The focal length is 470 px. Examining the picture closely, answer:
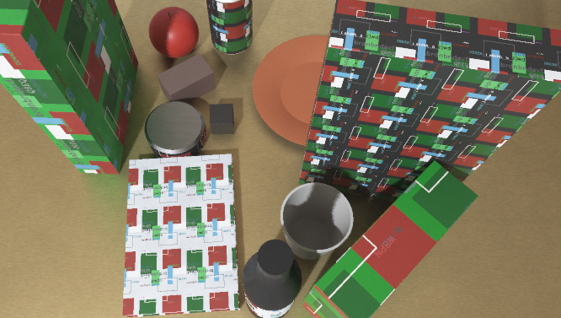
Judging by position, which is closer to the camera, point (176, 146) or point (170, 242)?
point (170, 242)

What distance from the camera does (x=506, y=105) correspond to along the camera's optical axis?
0.419m

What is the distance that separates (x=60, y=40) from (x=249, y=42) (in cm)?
34.2

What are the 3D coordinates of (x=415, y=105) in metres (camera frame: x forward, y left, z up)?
(0.442, -0.124, 0.049)

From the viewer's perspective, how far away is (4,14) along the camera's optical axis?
39.1 cm

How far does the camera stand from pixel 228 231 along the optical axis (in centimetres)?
60.8

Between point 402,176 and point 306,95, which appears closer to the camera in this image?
point 402,176

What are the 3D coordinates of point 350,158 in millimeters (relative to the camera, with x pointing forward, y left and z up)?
(562, -83, 1)

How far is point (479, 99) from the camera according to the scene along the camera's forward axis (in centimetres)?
41.8

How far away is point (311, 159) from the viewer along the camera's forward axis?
0.582 metres

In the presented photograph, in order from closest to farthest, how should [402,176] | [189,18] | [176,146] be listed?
[402,176]
[176,146]
[189,18]

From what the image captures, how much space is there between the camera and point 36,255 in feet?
1.985

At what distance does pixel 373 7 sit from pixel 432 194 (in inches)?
8.21

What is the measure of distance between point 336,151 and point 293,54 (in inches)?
9.82

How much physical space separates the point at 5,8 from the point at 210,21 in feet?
1.126

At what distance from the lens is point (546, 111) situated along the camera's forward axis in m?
0.731

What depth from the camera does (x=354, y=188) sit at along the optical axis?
64.3cm
